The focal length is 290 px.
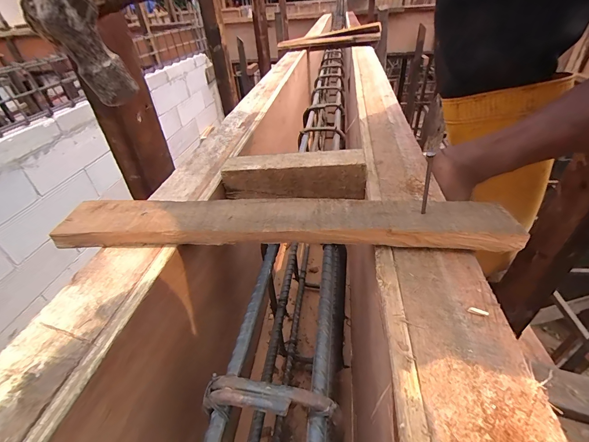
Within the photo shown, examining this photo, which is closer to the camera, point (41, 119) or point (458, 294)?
point (458, 294)

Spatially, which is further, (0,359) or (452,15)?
(452,15)

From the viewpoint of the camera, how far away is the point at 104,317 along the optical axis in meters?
0.183

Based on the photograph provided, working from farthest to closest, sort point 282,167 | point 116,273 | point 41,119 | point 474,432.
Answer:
point 41,119
point 282,167
point 116,273
point 474,432

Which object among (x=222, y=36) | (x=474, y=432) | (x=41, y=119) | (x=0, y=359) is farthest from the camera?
(x=41, y=119)

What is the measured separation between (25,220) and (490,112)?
5.945ft

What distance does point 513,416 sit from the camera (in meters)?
0.129

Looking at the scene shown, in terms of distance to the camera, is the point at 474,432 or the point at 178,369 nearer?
the point at 474,432

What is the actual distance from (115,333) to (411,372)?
0.167 meters

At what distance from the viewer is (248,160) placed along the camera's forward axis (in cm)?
31.8

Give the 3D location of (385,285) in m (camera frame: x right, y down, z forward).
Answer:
(0.060, 0.042, 0.192)

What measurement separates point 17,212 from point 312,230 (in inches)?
66.25

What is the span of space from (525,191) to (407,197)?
0.317 metres

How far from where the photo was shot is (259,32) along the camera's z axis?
1313mm

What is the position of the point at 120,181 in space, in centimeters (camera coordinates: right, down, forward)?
(-110.1, -25.1, 185.6)

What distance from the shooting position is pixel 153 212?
0.242 meters

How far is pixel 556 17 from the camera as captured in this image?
0.342 metres

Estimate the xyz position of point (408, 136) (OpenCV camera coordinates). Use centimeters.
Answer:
(14.7, -11.0, 37.7)

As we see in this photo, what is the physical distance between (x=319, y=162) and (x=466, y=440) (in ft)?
0.769

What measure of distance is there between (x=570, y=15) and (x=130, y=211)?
528 mm

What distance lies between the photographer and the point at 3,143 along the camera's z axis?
4.071 feet

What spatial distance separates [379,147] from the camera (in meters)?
0.358

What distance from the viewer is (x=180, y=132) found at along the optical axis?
8.627ft
